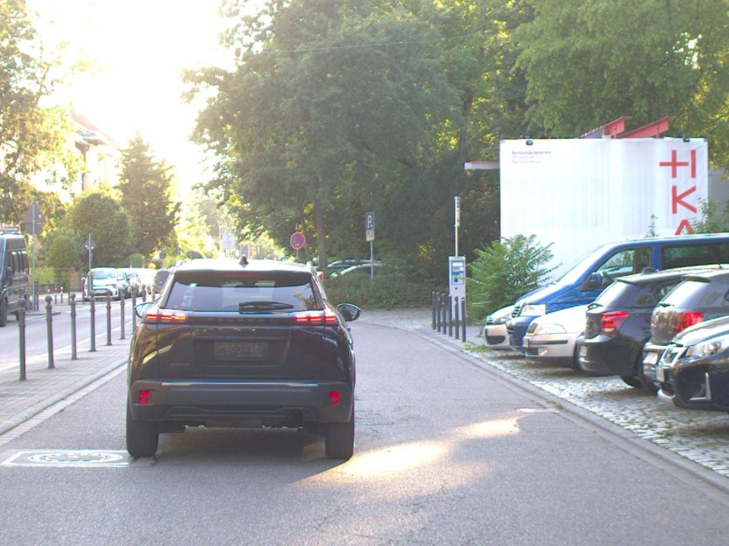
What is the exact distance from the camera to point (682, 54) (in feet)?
160

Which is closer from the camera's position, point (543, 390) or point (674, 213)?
point (543, 390)

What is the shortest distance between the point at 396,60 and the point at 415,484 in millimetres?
53157

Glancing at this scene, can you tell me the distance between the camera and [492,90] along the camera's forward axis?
259 feet

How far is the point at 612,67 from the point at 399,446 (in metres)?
34.8

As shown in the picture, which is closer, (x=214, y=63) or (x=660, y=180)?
(x=660, y=180)

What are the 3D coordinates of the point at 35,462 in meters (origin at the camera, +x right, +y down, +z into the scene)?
(-2.51, 1.44, 15.21)

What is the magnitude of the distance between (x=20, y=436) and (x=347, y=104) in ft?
174

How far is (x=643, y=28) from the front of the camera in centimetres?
4865

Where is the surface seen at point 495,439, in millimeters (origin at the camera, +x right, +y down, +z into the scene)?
(1155, 1459, 17678)

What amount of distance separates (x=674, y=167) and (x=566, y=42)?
42.5 feet

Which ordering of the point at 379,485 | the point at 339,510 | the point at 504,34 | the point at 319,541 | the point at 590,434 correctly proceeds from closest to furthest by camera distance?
the point at 319,541, the point at 339,510, the point at 379,485, the point at 590,434, the point at 504,34

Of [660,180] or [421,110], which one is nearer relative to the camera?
[660,180]

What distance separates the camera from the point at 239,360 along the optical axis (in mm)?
14561

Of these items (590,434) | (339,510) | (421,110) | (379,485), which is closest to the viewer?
(339,510)

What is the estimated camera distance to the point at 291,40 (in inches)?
2927

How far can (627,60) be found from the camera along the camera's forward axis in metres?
49.1

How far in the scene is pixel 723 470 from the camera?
1489 centimetres

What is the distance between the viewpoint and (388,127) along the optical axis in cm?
6788

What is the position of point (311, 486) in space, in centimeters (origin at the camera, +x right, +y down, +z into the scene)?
(-37, 146, 1382)

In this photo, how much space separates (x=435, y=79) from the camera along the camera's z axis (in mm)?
67769

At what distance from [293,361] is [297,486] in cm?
100

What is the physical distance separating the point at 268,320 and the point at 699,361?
15.1 ft
